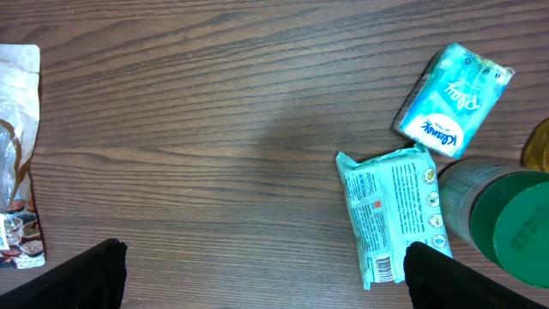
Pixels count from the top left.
Scanning this photo from bottom to top, which do you reach first, the light-blue tissue packet at pixel column 458, row 90 or the teal wipes pack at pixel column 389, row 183?
Options: the light-blue tissue packet | the teal wipes pack
the teal wipes pack
Suppose the wrist-camera picture is spun 180 degrees. Of the light-blue tissue packet at pixel column 458, row 90 or the teal wipes pack, which ends up closer to the image's bottom?
Options: the teal wipes pack | the light-blue tissue packet
the light-blue tissue packet
If this photo were rotated 180 degrees, would the teal wipes pack end up right of centre?
Options: no | yes
no
